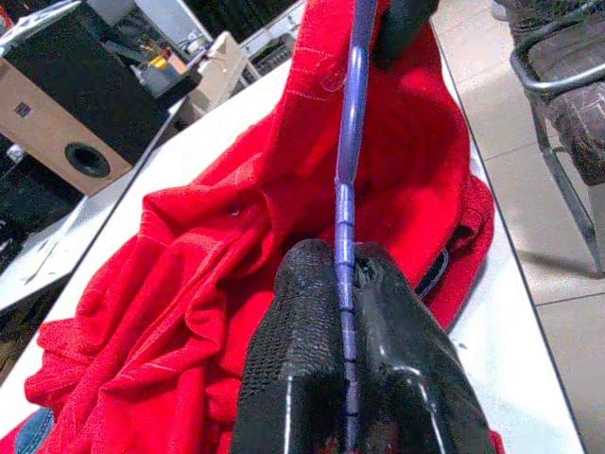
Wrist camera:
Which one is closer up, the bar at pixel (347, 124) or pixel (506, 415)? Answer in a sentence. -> Of pixel (506, 415) and the bar at pixel (347, 124), the one nearer the lens is the bar at pixel (347, 124).
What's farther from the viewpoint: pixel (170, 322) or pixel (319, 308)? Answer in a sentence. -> Depth comparison of pixel (170, 322) and pixel (319, 308): the farther is pixel (170, 322).
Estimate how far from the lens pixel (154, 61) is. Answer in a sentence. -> The estimated depth of pixel (154, 61) from the camera is 121.6 cm.
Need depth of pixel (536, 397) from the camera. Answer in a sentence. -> From the lens, pixel (536, 397) is about 18.1 cm away.
